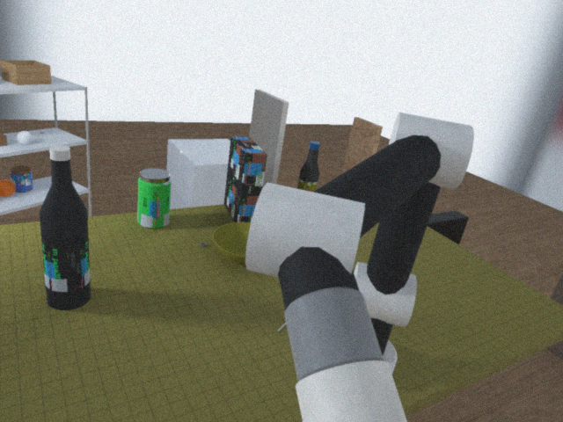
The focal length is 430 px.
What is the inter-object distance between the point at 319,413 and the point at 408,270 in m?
0.403

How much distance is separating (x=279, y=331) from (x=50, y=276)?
430 millimetres

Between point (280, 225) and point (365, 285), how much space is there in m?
0.356

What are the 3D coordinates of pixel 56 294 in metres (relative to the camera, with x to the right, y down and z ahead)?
(-0.409, 0.151, 0.781)

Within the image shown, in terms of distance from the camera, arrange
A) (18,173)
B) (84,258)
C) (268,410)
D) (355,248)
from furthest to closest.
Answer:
(18,173), (84,258), (268,410), (355,248)

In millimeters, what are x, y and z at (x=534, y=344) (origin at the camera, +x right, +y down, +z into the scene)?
(541, 285, 918)

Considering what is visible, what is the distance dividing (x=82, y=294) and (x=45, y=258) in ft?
0.317

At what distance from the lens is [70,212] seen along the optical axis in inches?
28.74

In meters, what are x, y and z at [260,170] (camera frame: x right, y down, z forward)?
(-0.056, -0.108, 1.156)

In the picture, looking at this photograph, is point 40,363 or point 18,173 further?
point 18,173

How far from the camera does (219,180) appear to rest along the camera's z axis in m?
2.269

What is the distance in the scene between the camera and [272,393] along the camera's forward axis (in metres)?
0.693

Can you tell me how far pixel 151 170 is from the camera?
43.89 inches

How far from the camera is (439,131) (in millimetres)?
557

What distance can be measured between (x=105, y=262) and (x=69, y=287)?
17.8 cm

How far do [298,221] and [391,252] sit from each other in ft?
1.021

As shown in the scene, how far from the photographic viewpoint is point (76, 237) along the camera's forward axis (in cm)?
75.1

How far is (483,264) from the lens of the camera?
1.229m

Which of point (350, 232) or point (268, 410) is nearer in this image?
point (350, 232)

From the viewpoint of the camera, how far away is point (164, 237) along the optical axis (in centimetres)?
109.5

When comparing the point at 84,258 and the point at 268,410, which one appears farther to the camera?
the point at 84,258

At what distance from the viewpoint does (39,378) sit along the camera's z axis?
65.2 centimetres

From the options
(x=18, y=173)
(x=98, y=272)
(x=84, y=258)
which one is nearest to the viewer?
(x=84, y=258)
